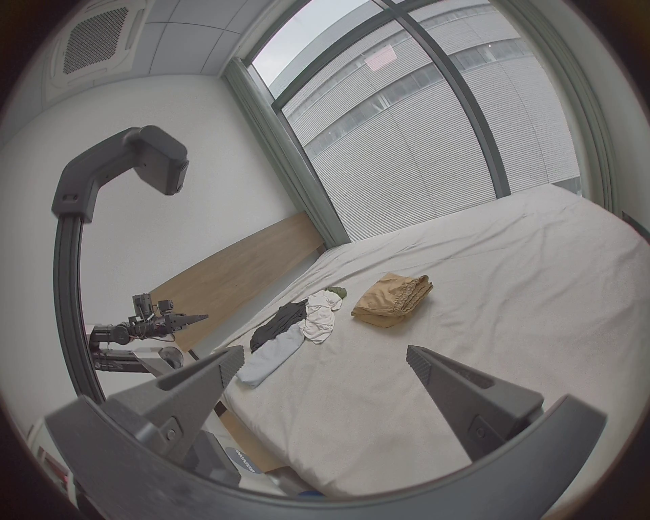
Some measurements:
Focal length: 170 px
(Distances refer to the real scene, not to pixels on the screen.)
The Euclidean distance from pixel (316, 311) to pixel (273, 195) measures 126 centimeters.
The estimated distance from pixel (231, 193) to pixel (461, 253) is 153 centimeters.
The picture puts pixel (189, 268) at a depth of 90 centimeters.
Between pixel (322, 191) and pixel (231, 193), the lens is nearest to pixel (231, 193).
The camera is separated from pixel (361, 378) by 38 centimeters.
Judging by eye, pixel (273, 195) is 156 centimeters from the camera.
The depth of pixel (316, 311) is 72 centimeters.
Measured from the camera, pixel (461, 253) is 59 centimeters away.
